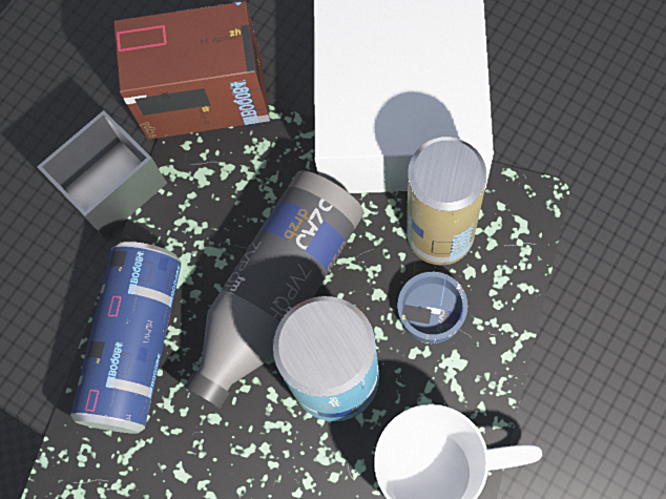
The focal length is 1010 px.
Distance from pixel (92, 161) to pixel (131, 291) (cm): 14.0
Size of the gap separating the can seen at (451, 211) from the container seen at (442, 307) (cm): 1.1
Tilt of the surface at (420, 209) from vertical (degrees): 0
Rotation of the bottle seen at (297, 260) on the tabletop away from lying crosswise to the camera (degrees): 59
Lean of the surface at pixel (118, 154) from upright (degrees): 90
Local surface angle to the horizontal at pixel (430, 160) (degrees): 0
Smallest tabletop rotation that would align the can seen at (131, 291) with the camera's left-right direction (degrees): 80
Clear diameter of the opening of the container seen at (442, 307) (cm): 4.5
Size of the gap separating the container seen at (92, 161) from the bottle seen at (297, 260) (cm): 9.7
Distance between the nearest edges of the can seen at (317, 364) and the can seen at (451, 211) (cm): 8.1
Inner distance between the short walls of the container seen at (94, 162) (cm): 6.1
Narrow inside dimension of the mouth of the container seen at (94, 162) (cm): 5.1
